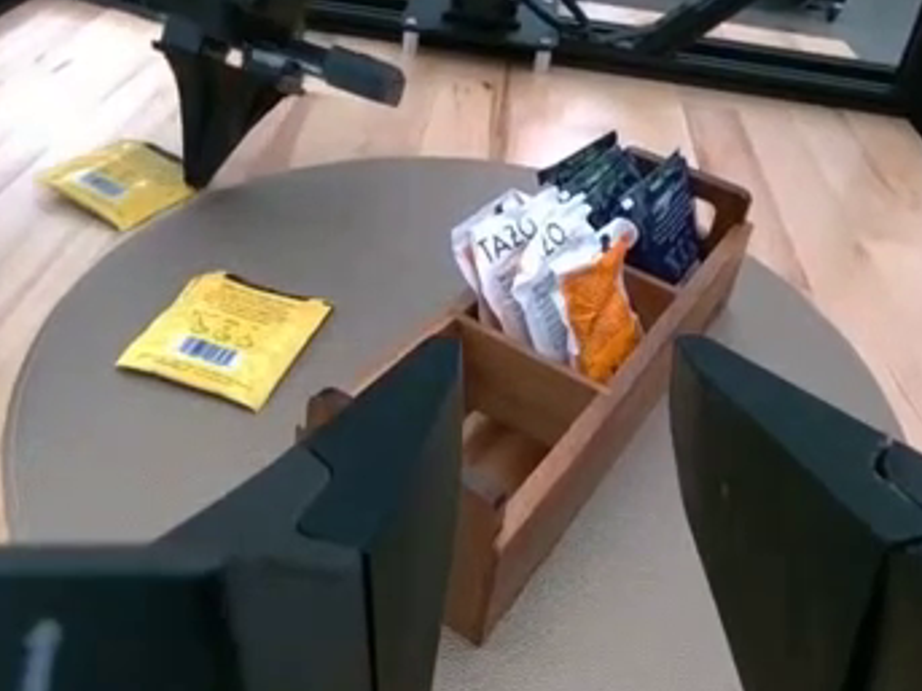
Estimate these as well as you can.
- To slip past the yellow sachet near <224, 342> without contact, should the gripper travel along the left or right part of the frame?
- right
- Going by the picture, should the yellow sachet near <224, 342> be shifted left or right to make it less off-centre?
- right
